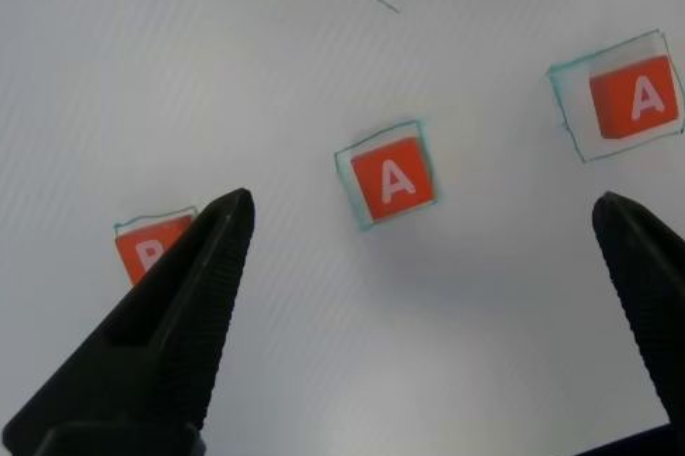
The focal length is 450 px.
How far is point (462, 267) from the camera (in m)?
0.226
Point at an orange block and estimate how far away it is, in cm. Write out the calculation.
Pixel: (635, 96)
Opposite edges: (625, 68), (645, 129)
Size in pixels = √((645 − 625)² + (129 − 68)²) = 64 px
Physical size ≈ 2.9 cm
Distance from the camera = focal length × physical size ÷ size in pixels = 450 × 2.9 ÷ 64 = 20.4 cm
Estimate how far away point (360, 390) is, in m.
0.236
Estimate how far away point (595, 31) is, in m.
0.207
